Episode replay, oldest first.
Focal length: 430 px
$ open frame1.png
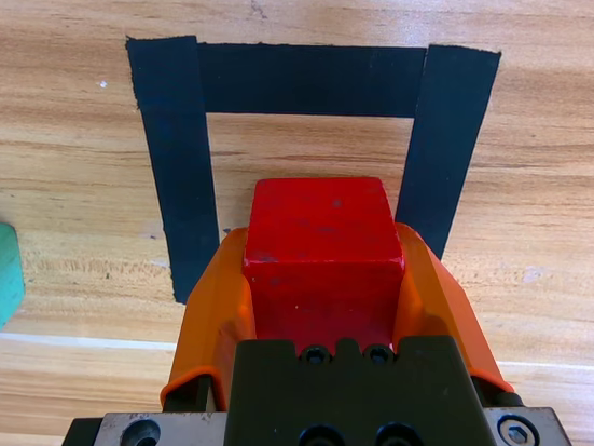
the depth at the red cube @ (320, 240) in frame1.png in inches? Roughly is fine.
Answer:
4 in.
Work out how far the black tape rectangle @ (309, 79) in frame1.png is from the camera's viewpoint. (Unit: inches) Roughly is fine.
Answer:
5 in.
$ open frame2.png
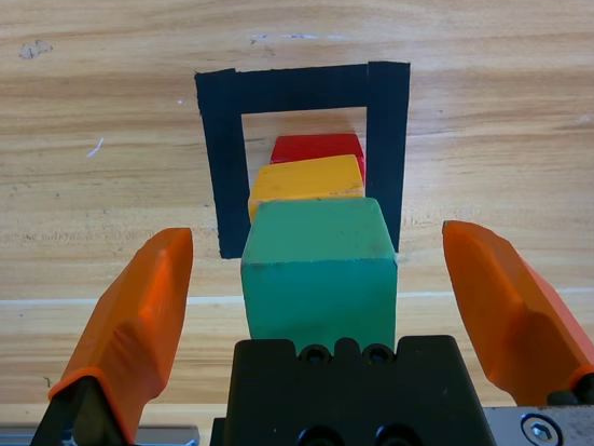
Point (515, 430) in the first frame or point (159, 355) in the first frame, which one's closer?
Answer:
Point (515, 430) in the first frame.
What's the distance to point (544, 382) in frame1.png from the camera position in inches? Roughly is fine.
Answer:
8 in.
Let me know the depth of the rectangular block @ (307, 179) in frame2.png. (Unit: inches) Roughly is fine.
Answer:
6 in.
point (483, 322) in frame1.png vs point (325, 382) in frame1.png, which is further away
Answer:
Point (483, 322) in frame1.png.
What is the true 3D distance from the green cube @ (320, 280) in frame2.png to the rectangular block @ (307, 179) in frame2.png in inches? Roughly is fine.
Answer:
2 in.
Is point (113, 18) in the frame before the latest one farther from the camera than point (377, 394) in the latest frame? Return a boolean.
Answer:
True
